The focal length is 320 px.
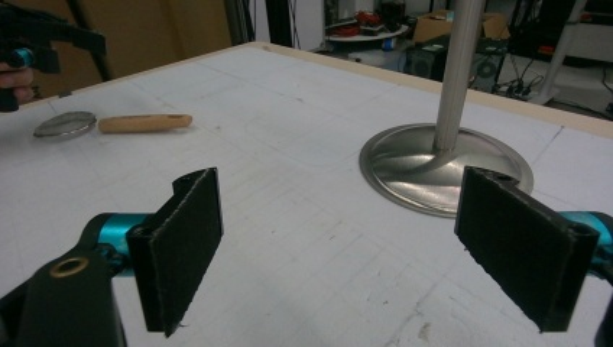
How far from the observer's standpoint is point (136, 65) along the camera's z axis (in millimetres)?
1682

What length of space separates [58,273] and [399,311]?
0.172m

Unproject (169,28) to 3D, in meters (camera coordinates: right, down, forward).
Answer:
(-0.757, -0.804, 1.733)

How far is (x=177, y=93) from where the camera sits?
490 mm

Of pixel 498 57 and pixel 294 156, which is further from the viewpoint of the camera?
pixel 498 57

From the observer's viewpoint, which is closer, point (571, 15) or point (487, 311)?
point (487, 311)

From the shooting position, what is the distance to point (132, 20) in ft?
5.234

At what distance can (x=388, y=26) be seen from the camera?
2.883m

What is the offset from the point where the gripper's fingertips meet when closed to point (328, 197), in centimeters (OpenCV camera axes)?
(1.0, 1.4, 15.3)

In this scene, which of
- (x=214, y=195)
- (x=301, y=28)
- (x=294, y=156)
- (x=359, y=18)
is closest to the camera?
(x=214, y=195)

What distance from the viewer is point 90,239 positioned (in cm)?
6.9

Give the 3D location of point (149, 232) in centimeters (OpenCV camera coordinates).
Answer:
(-3.2, 1.2, 6.3)

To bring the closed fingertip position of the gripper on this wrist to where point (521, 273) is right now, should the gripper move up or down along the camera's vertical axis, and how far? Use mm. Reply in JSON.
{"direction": "down", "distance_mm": 18}

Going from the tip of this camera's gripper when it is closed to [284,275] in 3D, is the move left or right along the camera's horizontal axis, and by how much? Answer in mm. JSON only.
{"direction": "left", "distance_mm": 23}

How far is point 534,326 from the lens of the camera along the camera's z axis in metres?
0.169

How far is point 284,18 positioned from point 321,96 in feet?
3.858

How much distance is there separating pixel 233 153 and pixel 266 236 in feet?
0.420

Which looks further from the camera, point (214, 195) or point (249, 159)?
point (249, 159)

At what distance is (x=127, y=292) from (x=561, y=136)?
41.0cm

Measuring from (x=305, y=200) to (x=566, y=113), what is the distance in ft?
1.086

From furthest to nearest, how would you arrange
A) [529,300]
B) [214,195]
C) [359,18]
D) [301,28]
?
[359,18] > [301,28] > [214,195] > [529,300]

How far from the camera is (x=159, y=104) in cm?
45.8

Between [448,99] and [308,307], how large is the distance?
0.191m

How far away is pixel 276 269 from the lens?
210 millimetres

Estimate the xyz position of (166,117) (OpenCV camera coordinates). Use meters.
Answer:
(-0.166, -0.066, 0.373)

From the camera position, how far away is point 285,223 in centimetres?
24.4

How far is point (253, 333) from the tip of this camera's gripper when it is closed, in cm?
11.2
